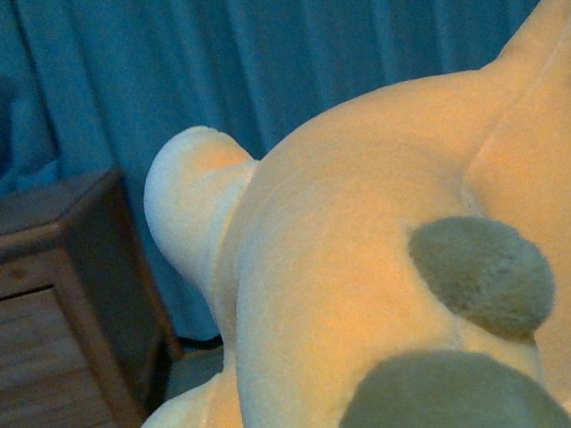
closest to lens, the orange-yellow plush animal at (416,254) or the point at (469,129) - the orange-yellow plush animal at (416,254)
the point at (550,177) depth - 116 millimeters
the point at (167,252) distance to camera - 151 millimeters
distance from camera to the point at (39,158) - 1013 millimeters
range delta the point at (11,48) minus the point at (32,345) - 185 millimeters
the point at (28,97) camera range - 973 millimeters
